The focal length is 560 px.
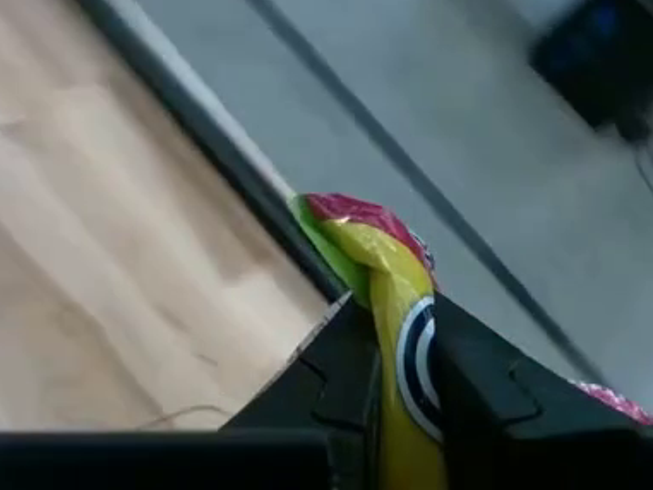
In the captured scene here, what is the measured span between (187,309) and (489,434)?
297mm

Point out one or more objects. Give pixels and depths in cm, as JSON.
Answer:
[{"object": "small yellow-and-pink food packet", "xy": [381, 288], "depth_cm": 9.0}]

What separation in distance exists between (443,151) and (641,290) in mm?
979

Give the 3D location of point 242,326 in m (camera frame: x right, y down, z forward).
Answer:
(-0.052, 0.051, 0.357)

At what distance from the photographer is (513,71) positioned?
2.364 m

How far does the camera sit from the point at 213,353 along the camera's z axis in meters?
0.341

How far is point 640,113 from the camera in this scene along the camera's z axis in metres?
2.373

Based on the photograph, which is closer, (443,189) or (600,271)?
(443,189)

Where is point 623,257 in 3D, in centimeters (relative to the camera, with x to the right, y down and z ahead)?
(116.8, 5.0, 214.3)

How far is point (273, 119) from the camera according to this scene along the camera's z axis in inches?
63.37

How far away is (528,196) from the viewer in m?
2.032

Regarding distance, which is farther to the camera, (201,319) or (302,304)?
(302,304)

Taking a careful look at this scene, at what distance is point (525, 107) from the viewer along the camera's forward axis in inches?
89.96

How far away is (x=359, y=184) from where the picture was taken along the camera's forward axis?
1656mm

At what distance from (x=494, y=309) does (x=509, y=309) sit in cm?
6.7

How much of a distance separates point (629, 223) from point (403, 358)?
8.304ft

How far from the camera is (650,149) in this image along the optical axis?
2555 mm

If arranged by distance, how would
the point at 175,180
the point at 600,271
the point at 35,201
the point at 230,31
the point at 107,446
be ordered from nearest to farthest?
the point at 107,446 → the point at 35,201 → the point at 175,180 → the point at 230,31 → the point at 600,271
